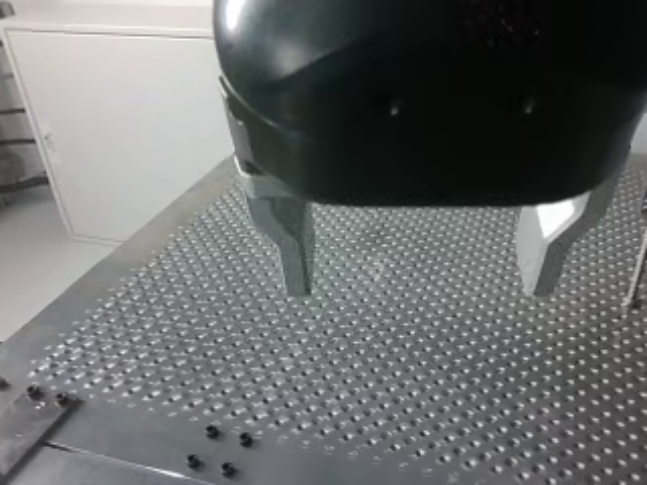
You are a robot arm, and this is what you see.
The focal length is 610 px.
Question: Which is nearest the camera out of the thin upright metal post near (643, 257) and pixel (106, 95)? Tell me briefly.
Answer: Pretty sure it's the thin upright metal post near (643, 257).

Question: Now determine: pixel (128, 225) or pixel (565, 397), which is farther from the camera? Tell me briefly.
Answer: pixel (128, 225)

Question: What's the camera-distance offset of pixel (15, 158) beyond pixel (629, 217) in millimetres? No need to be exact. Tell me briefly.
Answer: Just about 1575 mm.

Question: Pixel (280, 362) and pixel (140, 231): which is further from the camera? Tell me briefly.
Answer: Pixel (140, 231) is further.

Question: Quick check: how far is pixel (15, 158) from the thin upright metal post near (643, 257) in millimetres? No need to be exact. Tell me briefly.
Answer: Roughly 2285 mm in a straight line.

